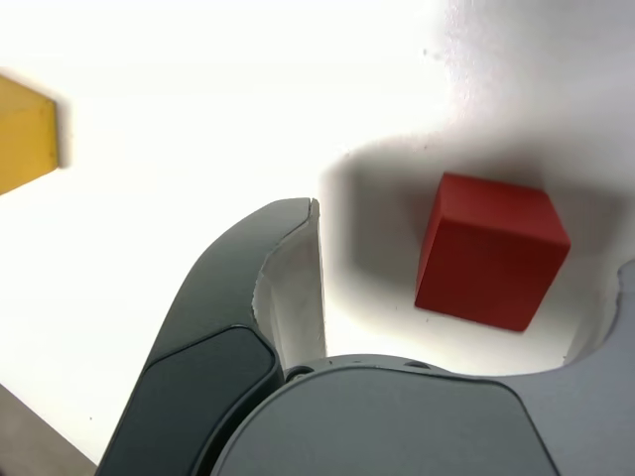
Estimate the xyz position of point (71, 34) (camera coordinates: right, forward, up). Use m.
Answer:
(-0.108, 0.171, 0.091)

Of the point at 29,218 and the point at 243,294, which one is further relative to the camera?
the point at 29,218

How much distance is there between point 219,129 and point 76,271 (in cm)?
16.4

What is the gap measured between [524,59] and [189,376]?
0.457ft

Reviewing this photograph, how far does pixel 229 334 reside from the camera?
2.87 inches

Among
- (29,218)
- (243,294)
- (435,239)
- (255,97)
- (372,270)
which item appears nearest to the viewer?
(243,294)

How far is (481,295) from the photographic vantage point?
13.3 centimetres

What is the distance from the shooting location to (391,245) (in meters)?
0.182

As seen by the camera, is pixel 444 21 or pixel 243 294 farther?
pixel 444 21

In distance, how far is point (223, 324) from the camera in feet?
0.247

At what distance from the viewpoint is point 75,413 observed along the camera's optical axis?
15.24 inches

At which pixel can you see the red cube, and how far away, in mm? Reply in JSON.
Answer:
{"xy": [491, 249], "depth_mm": 124}

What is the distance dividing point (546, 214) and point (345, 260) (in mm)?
91

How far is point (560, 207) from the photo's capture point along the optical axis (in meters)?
0.151

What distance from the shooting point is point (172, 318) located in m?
0.079

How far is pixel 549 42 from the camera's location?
124mm

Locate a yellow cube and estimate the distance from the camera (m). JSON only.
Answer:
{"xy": [26, 134], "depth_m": 0.187}

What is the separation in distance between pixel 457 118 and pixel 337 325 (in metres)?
0.127

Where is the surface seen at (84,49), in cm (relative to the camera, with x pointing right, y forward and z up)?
(-10.4, 17.3, 8.6)
